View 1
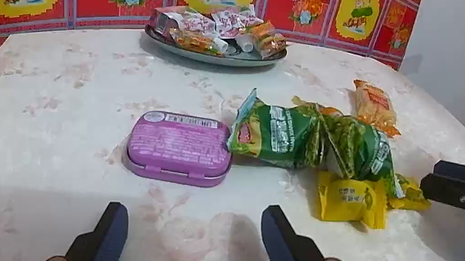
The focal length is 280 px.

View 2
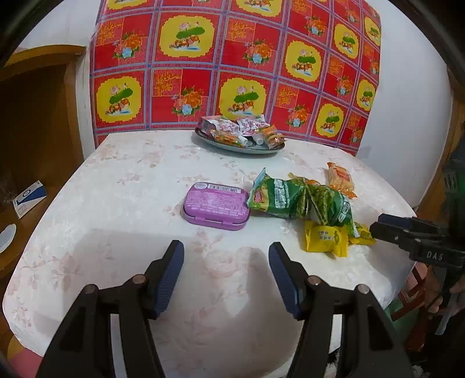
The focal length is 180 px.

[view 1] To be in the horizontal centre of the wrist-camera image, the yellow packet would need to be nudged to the left.
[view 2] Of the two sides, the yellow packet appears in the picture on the right.
